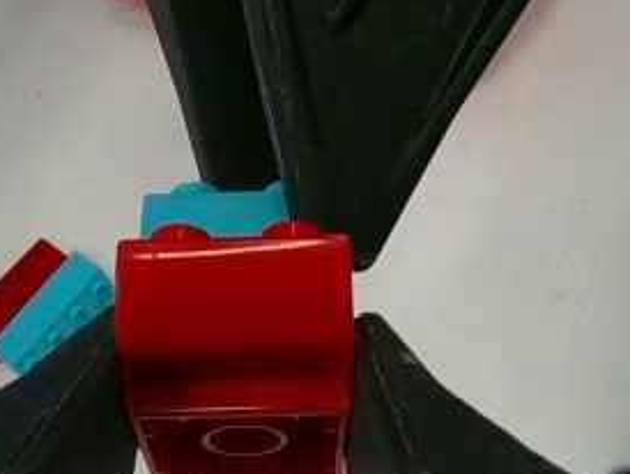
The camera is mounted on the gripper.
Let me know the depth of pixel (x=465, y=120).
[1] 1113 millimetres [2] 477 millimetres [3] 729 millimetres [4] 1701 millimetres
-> 2
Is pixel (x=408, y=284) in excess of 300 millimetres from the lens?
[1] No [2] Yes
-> 2
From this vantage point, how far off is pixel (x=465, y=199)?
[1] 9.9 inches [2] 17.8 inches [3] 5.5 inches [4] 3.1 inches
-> 2
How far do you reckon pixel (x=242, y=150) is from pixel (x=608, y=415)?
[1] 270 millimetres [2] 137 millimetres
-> 1
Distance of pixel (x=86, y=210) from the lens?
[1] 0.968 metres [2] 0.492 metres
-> 2
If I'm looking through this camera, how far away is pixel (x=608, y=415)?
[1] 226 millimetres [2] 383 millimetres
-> 2
